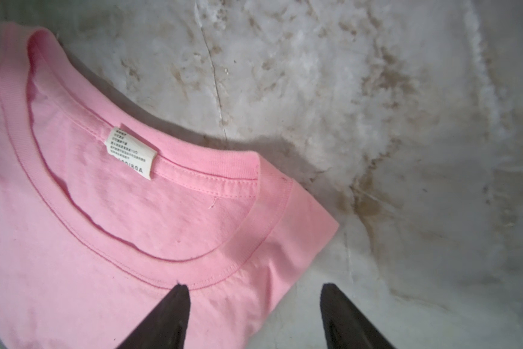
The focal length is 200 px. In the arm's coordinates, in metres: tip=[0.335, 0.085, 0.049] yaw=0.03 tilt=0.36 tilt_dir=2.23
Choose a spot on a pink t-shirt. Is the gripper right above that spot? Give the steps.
Pink t-shirt: at (89, 237)
Where the gripper would land: (268, 258)
Error right in the picture ≈ -0.125 m
Error up in the picture ≈ 0.004 m
Picture right, in the arm's axes = (cos(yaw), sin(yaw)) = (cos(0.03), sin(0.03)) = (1.000, 0.030)
Picture up, in the arm's axes = (-sin(yaw), cos(yaw)) = (-0.030, 1.000)
Move = error right × picture right + error up × picture up = -0.125 × (1.000, 0.030) + 0.004 × (-0.030, 1.000) = (-0.125, 0.000) m
Target = tip + move = (0.335, 0.085) + (-0.125, 0.000) = (0.210, 0.085) m
Distance to move = √((-0.125)² + 0.000²) = 0.125 m
Lined up (within 0.02 m)? 0.125 ≥ 0.02, so no
